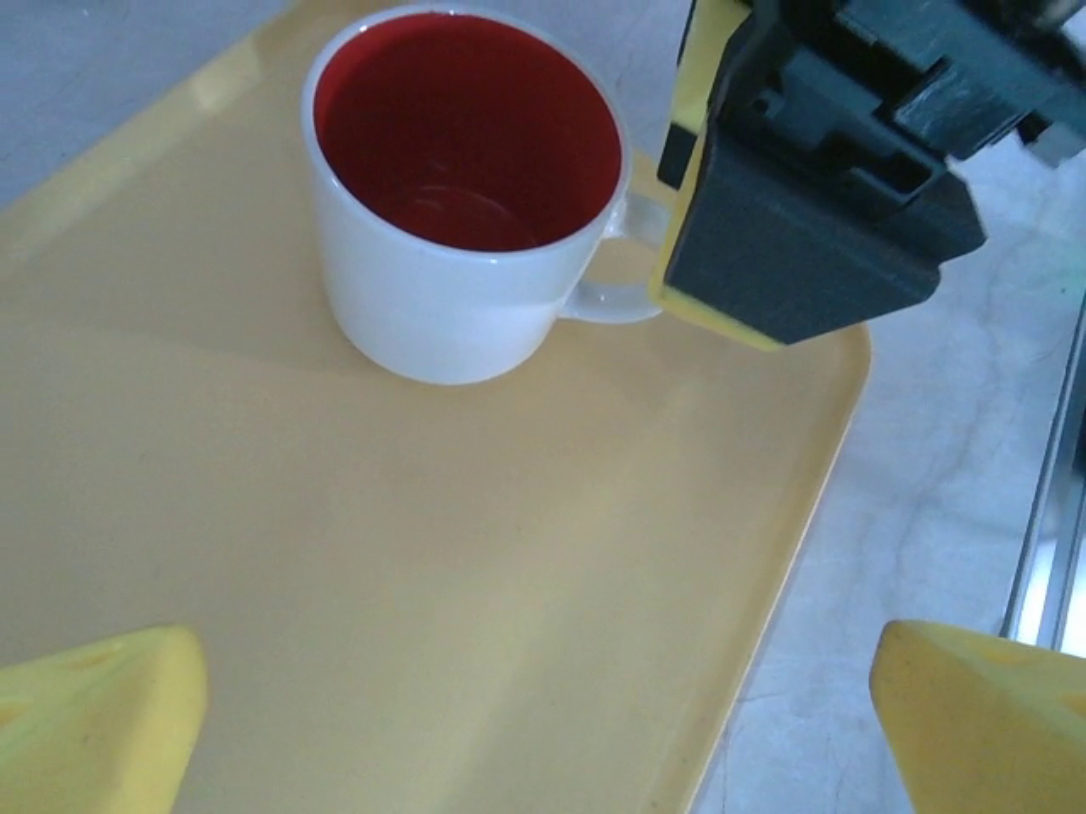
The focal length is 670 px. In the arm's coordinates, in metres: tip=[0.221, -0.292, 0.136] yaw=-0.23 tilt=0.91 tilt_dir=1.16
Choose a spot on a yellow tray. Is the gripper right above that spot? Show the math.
Yellow tray: at (487, 597)
Where the gripper would land: (449, 689)
Gap right in the picture ~ 0.010 m
Gap up in the picture ~ 0.026 m
Picture right, in the arm's axes = (cos(yaw), sin(yaw)) = (cos(-0.23), sin(-0.23)) = (0.974, -0.228)
Picture up, in the arm's axes = (-sin(yaw), cos(yaw)) = (0.228, 0.974)
Move = gap right * picture right + gap up * picture up = 0.010 * (0.974, -0.228) + 0.026 * (0.228, 0.974) = (0.016, 0.023) m
Goal = tip + move = (0.221, -0.292) + (0.016, 0.023) = (0.237, -0.269) m
Length of the move = sqrt(0.016**2 + 0.023**2) = 0.028 m
Lined up (within 0.02 m)? 0.028 >= 0.02, so no
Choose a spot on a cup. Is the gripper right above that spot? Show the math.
Cup: at (469, 148)
Where the gripper would land: (449, 689)
Gap right in the picture ~ -0.006 m, ignoring height (the point only appears right of the landing spot because of the viewpoint)
Gap up in the picture ~ 0.165 m
Picture right, in the arm's axes = (cos(yaw), sin(yaw)) = (cos(-0.23), sin(-0.23)) = (0.974, -0.228)
Picture up, in the arm's axes = (-sin(yaw), cos(yaw)) = (0.228, 0.974)
Move = gap right * picture right + gap up * picture up = -0.006 * (0.974, -0.228) + 0.165 * (0.228, 0.974) = (0.032, 0.162) m
Goal = tip + move = (0.221, -0.292) + (0.032, 0.162) = (0.253, -0.130) m
Length of the move = sqrt(0.032**2 + 0.162**2) = 0.165 m
Lined up (within 0.02 m)? 0.165 >= 0.02, so no
